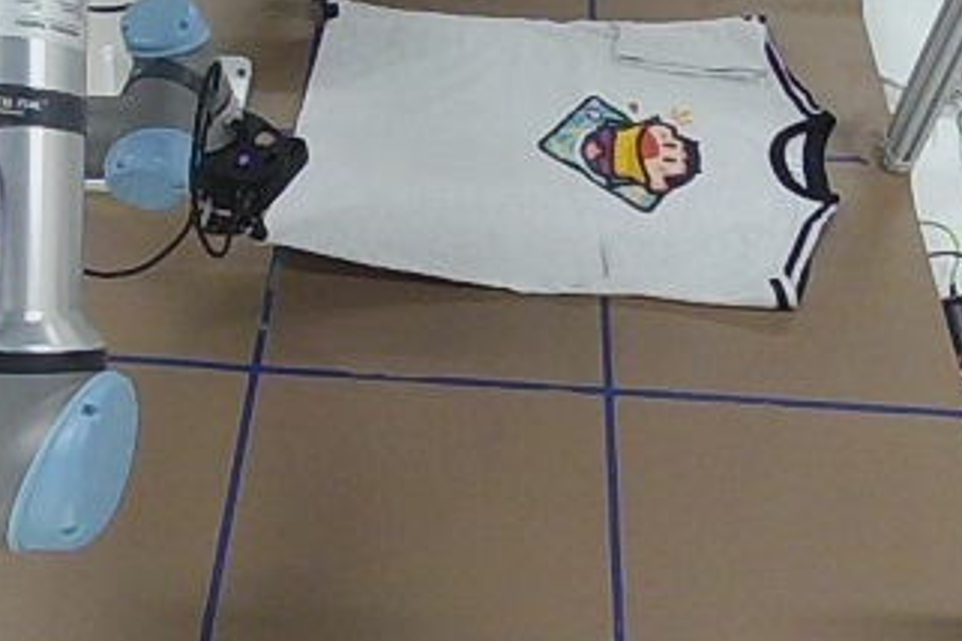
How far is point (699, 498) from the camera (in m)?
1.158
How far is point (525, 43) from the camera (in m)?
1.583
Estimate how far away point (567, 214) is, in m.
1.386
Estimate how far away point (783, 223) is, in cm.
137.7
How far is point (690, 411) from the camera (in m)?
1.224
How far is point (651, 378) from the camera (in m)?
1.251
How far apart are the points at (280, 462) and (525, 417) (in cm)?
27.3
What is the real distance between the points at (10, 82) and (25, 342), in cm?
15.4
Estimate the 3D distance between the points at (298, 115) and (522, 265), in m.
0.398
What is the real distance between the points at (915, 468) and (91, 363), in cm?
89.4
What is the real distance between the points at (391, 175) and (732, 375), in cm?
49.7
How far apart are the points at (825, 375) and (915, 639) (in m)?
0.321
